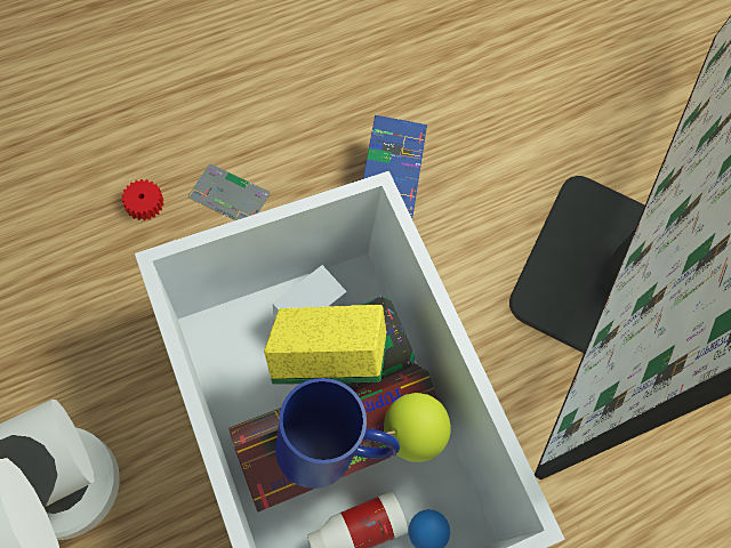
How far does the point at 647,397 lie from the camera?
19.94 inches

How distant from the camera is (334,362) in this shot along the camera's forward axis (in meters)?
0.68

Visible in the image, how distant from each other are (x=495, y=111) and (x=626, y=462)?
1.548 ft

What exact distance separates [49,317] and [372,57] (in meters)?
0.53

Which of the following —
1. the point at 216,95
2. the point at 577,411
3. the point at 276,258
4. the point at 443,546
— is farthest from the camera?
the point at 216,95

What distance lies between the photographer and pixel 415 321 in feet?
2.69

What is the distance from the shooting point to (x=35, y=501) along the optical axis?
1.550 ft

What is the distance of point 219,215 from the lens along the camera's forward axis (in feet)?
3.04

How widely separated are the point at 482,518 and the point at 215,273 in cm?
38.3

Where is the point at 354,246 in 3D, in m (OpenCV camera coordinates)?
(-0.012, -0.032, 0.882)

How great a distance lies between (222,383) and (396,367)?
0.691ft

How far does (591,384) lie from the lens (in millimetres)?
675

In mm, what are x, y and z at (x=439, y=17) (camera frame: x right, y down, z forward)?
(103, -358, 1070)

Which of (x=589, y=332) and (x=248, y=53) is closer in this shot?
(x=589, y=332)

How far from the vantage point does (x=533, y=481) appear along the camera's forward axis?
2.186 feet

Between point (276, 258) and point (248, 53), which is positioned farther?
point (248, 53)

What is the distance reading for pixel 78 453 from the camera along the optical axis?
0.68 m
